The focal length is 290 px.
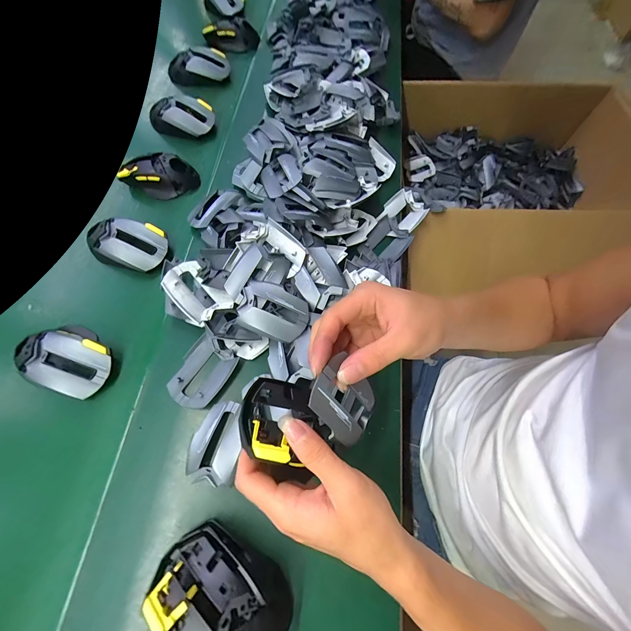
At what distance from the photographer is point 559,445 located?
27.6 cm

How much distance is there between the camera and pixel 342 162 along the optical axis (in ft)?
1.44

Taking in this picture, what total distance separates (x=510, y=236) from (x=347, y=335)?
458 mm

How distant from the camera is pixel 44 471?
79.7cm

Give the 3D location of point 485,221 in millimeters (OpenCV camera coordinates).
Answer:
(297, -163, 511)

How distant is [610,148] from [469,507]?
3.265ft

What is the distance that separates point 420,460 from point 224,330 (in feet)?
1.02

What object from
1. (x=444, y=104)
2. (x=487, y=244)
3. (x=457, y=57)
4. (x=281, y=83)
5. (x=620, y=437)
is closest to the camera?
(x=620, y=437)

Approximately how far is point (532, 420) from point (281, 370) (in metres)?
0.27

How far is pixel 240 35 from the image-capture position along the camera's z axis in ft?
1.92

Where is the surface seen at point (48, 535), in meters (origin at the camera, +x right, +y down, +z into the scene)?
(-0.678, 0.560, 0.745)

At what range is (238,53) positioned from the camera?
1.981 feet

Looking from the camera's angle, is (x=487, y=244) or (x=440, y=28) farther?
(x=440, y=28)

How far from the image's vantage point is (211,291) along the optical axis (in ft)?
1.15

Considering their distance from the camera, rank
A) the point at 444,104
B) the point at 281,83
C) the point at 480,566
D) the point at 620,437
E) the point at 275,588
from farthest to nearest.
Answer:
the point at 444,104 → the point at 281,83 → the point at 480,566 → the point at 275,588 → the point at 620,437

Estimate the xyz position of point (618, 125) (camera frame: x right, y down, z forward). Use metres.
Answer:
(0.737, -0.462, 0.713)

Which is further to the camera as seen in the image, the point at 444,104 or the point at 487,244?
the point at 444,104

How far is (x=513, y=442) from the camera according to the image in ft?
1.03

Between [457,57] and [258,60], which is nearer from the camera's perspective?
[258,60]

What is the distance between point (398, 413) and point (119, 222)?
0.43 meters

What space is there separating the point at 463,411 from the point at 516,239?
0.36 meters

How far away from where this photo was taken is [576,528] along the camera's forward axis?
0.24 meters

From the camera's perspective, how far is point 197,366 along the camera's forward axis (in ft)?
1.12
